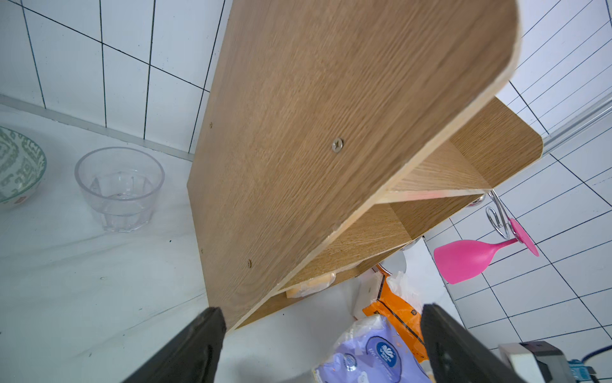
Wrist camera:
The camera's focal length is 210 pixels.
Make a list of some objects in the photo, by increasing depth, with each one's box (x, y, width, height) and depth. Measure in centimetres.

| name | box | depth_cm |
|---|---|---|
| wooden shelf | [187, 0, 333, 330] | 14.2 |
| purple tissue pack | [313, 315, 118, 68] | 23.7 |
| clear plastic cup | [75, 147, 90, 85] | 31.0 |
| wooden shelf | [278, 204, 133, 88] | 36.7 |

